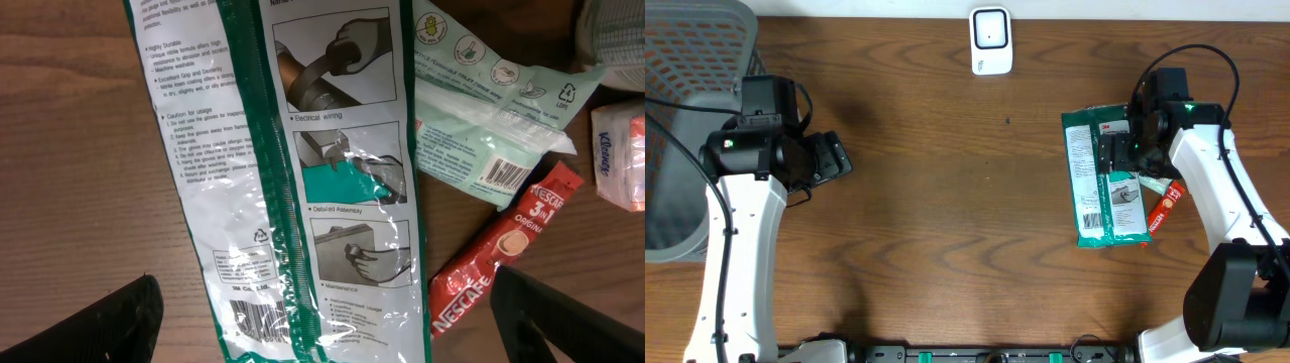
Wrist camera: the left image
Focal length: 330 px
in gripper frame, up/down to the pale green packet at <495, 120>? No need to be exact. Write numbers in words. up three centimetres
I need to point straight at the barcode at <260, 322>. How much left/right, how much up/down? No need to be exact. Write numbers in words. left four centimetres, down nine centimetres
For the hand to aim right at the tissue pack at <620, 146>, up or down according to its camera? up
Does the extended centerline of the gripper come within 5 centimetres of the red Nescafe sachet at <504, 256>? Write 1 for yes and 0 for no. 0
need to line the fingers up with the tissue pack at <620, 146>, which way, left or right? right
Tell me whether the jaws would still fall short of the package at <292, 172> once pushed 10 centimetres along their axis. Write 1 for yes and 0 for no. 0
